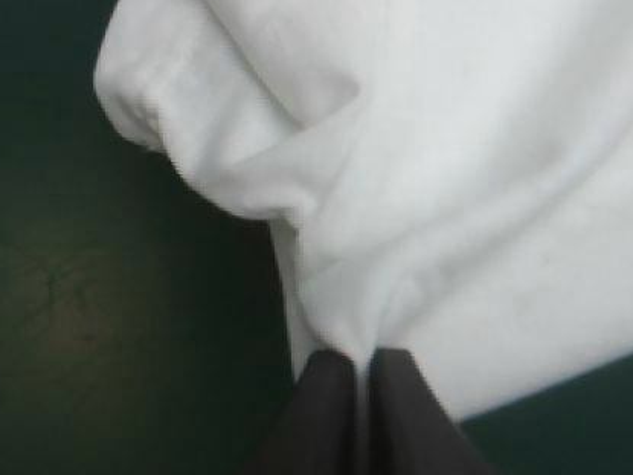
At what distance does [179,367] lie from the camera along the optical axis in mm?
205

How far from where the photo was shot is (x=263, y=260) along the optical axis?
198 millimetres

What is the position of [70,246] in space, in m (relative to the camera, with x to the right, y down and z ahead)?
(-0.063, 0.002, 0.201)

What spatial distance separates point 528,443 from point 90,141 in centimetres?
13.9

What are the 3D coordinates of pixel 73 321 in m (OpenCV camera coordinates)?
(-0.063, 0.022, 0.203)

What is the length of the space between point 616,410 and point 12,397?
15.9 cm

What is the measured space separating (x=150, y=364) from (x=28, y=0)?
97 mm

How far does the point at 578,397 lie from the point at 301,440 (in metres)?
0.132

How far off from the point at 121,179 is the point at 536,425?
0.413 feet

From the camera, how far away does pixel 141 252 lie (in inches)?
7.88

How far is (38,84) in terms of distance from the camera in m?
0.194

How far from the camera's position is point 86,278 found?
7.94 inches

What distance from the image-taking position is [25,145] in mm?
197

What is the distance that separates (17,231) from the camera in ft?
0.659

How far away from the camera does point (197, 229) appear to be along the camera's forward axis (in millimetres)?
198

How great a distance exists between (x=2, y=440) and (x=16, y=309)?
0.035 metres

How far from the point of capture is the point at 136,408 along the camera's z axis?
0.206 m

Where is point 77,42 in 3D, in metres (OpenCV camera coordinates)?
(-0.060, -0.049, 0.192)
